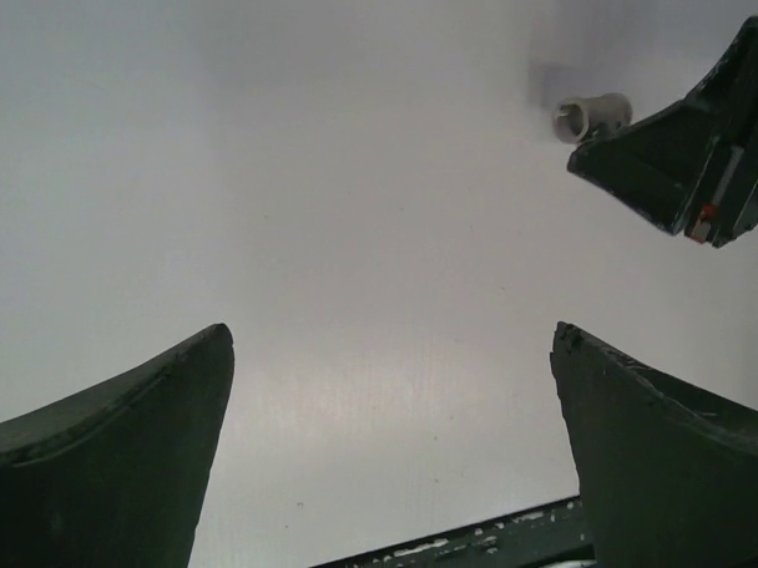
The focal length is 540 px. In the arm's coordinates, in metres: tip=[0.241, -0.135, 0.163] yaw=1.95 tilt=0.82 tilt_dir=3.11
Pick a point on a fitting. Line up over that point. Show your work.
Fitting: at (587, 116)
Spot straight below the gripper: (281, 265)
Offset right in the image ≈ 0.163 m
Offset up in the image ≈ 0.080 m
Image right, in the arm's axes = (cos(yaw), sin(yaw)) = (cos(1.95), sin(1.95)) = (-0.370, 0.929)
Image up, in the arm's axes = (-sin(yaw), cos(yaw)) = (-0.929, -0.370)
Move = offset right · image right + offset up · image up = 0.163 · (-0.370, 0.929) + 0.080 · (-0.929, -0.370) = (-0.135, 0.122) m
Target = tip + move = (0.241, -0.135) + (-0.135, 0.122) = (0.106, -0.013) m
Distance to move = √((-0.135)² + 0.122²) = 0.182 m
Lined up to begin with (within 0.02 m)? 0.182 ≥ 0.02, so no
